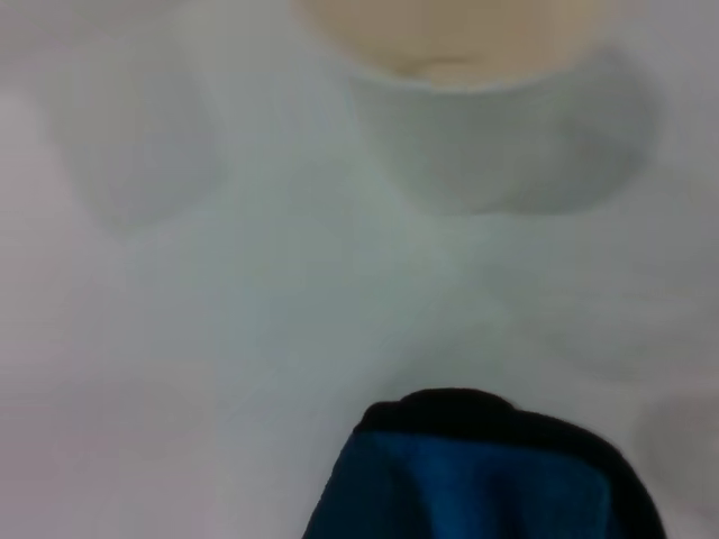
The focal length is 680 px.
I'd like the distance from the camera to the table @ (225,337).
19.6 cm
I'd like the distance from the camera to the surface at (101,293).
20.3 cm
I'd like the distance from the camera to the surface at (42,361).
19.8 cm
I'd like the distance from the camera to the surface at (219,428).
18.8 cm
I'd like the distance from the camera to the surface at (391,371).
18.9 cm
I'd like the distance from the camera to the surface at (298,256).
20.2 cm
